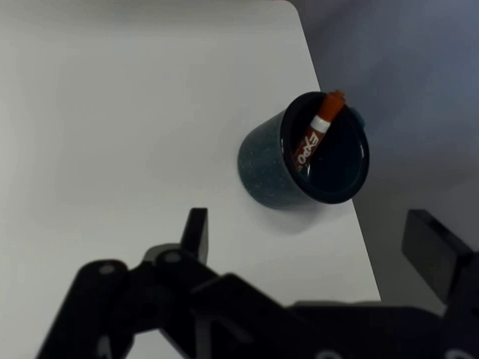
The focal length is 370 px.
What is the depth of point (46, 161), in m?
0.31
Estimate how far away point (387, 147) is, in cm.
113.9
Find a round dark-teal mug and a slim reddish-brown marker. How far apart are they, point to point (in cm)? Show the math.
Round dark-teal mug: pixel (267, 167), depth ≈ 33.7 cm
Slim reddish-brown marker: pixel (316, 132), depth ≈ 33.9 cm
Difference in the image plane ≈ 5.6 cm
Depth difference = 33.9 − 33.7 = 0.2 cm
Total distance = √(difference in the image plane² + depth difference²) = √(5.6² + 0.2²) = 5.6 cm
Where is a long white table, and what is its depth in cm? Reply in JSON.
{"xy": [114, 125], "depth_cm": 33.9}
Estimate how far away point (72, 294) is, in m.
0.10
